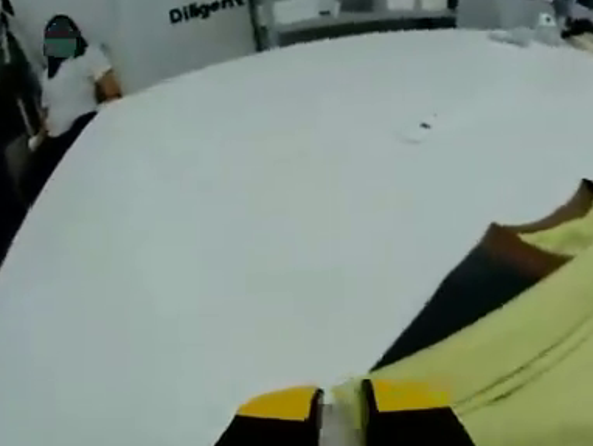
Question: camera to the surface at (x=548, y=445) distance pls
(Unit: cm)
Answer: ~7.5 cm

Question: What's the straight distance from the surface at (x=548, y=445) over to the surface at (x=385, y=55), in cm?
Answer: ~64.1 cm

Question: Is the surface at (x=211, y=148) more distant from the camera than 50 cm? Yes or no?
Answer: no

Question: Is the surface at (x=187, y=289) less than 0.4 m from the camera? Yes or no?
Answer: yes

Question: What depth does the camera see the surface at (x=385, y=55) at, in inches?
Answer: ~22.1 in

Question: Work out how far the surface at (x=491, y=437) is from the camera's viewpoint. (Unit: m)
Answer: ~0.089 m

